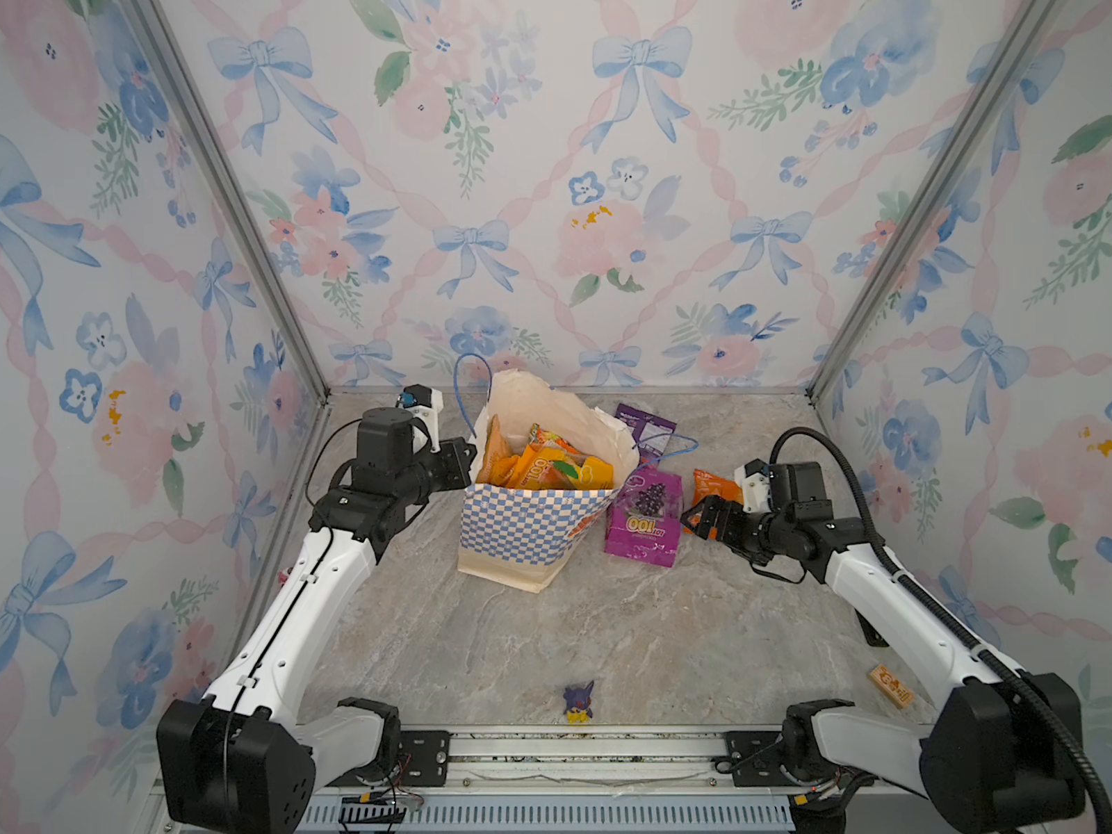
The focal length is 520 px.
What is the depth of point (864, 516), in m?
0.577
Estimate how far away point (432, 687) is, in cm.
82.2
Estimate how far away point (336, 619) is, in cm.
49.6
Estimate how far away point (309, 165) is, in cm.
87.6
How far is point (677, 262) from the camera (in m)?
1.018
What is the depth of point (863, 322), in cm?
107.7
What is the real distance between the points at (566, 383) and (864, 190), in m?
0.682
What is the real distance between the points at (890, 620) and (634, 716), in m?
0.425
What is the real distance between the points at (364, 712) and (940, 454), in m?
0.993
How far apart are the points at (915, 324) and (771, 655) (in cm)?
65.9
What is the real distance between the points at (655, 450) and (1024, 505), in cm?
57.8
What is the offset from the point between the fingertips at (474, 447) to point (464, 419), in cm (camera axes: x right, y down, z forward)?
-1.3, -4.3, -1.1
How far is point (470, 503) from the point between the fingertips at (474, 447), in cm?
8.7
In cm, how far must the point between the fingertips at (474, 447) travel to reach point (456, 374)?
11.5
